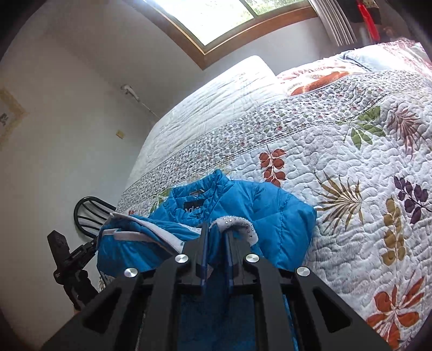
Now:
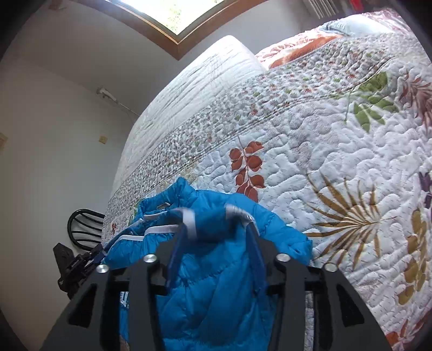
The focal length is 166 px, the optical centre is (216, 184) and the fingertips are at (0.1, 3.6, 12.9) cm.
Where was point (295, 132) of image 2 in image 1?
[308, 145]
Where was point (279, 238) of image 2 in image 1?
[295, 208]
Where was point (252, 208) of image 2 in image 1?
[277, 191]
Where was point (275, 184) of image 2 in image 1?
[293, 178]
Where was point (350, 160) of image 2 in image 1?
[343, 165]
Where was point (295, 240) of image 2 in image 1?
[306, 209]
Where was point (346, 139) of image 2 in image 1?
[342, 152]
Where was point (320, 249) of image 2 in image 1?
[322, 218]
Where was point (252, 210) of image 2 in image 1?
[277, 192]
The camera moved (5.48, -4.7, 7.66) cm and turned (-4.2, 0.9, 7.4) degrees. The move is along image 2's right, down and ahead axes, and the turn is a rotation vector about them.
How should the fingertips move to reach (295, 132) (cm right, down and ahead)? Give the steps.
Same point in image 1: (308, 145)
Lens distortion: too large to triangulate
Depth by eye ≈ 19.0 cm
Right of the camera ≈ 10.3 cm
Down from the camera ≈ -6.7 cm
Offset = (right, down, depth) - fingertips = (10.3, -6.7, 19.0) - (0.1, 3.6, 12.9) = (10.2, -10.3, 6.1) cm
If I closed now, would that point be between the fingertips? no
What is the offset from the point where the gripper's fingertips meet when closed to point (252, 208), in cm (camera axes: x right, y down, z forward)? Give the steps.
Same point in image 1: (277, 191)
Lens distortion: small
With the camera's turn undone = (277, 191) rotated by (4.2, -0.9, -7.4) degrees = (274, 171)
Parallax in y = 171 - 208 = -37 px
Pixels from centre = 171 - 184 = -13 px
Depth = (focal length × move down - pixels from centre × move ahead) / parallax = (166 × (-4.7) - (-13) × 7.66) / (-37) = (-780.2 - (-99.58)) / (-37) = -680.62 / (-37) = 18.4 cm
Right of the camera ≈ 4.2 cm
Down from the camera ≈ 2.8 cm
Offset = (right, down, depth) - fingertips = (4.2, 2.8, 18.4) - (0.1, 3.6, 12.9) = (4.1, -0.8, 5.5) cm
If I closed now, would that point be between the fingertips? no
